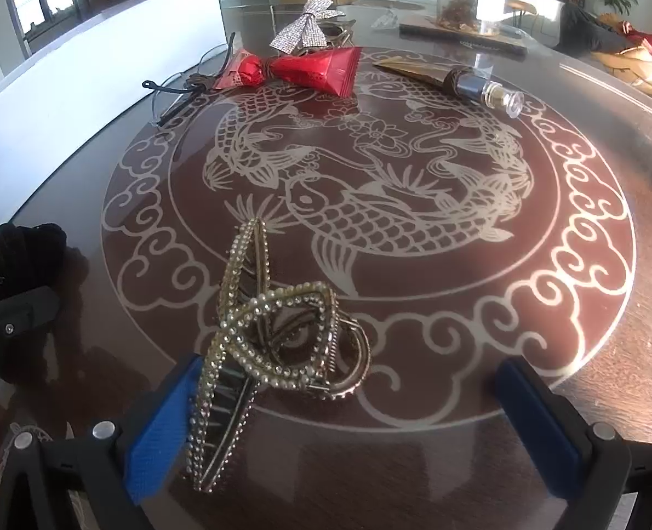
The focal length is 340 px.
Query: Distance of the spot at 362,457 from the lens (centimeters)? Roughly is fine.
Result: 10 cm.
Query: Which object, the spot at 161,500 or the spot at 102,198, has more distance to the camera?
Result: The spot at 102,198.
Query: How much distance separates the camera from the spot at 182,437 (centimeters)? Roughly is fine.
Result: 9 cm.
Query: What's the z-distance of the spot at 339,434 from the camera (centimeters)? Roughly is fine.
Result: 10 cm.
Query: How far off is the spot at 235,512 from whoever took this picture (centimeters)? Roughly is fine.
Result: 9 cm.
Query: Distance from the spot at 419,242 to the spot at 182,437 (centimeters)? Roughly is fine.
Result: 12 cm.
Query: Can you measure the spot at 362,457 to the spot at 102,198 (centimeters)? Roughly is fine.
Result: 22 cm.
